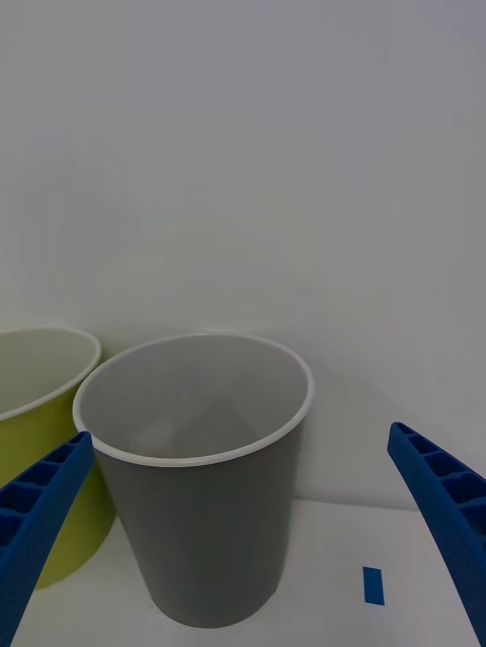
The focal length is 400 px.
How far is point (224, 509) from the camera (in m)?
0.30
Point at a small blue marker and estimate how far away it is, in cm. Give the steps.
Position in the image: (373, 584)
Opposite edges: (372, 569), (374, 604)
Size in pixels = sqrt((374 - 372)^2 + (604 - 569)^2) = 35 px
Real size: about 3.4 cm
Depth = focal length * real size / size in pixels = 400 * 3.4 / 35 = 38.9 cm
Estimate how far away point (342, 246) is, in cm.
39.2
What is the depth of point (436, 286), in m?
0.39
